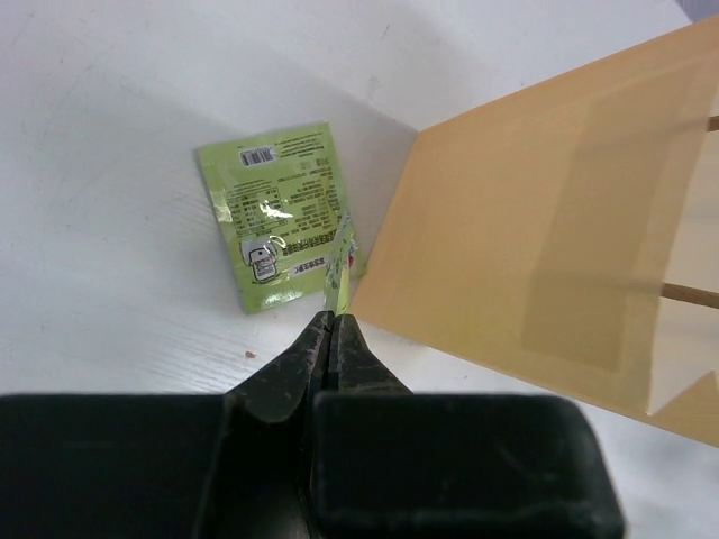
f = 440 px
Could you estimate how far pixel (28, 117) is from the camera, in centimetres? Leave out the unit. 22.9
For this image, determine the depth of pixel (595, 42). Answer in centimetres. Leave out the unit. 41.8
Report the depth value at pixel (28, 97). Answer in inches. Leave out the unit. 9.0
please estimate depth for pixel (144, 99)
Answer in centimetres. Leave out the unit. 25.2
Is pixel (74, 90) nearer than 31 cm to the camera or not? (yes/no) Yes
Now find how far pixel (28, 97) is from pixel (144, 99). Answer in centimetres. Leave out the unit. 5.6
